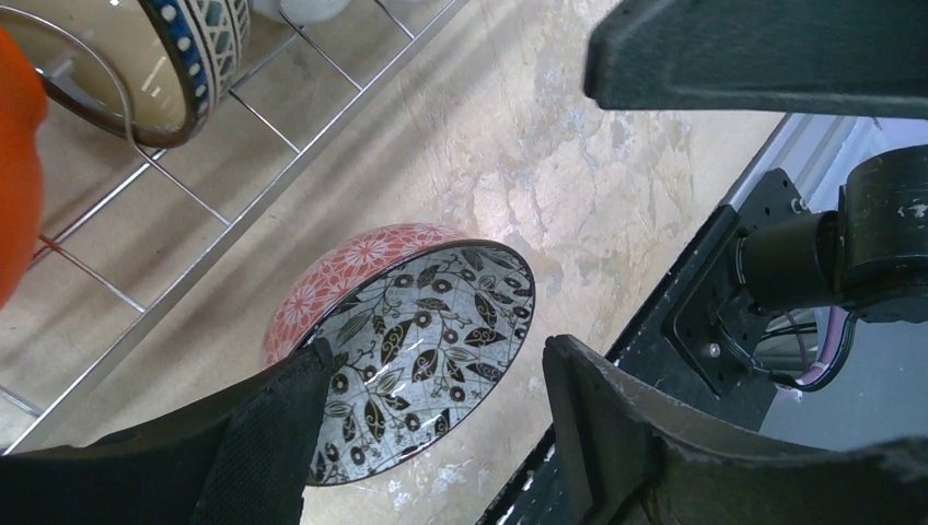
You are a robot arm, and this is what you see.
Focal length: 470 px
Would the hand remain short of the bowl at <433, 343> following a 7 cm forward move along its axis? No.
